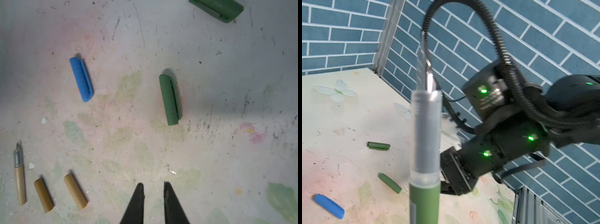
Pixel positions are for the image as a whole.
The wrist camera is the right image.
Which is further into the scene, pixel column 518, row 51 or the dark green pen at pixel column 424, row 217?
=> pixel column 518, row 51
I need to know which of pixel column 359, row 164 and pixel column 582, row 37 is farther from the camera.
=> pixel column 582, row 37
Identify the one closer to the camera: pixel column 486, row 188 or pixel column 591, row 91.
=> pixel column 591, row 91
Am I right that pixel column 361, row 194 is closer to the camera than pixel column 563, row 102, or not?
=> no
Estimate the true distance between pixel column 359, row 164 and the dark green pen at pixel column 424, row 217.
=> approximately 37.4 centimetres
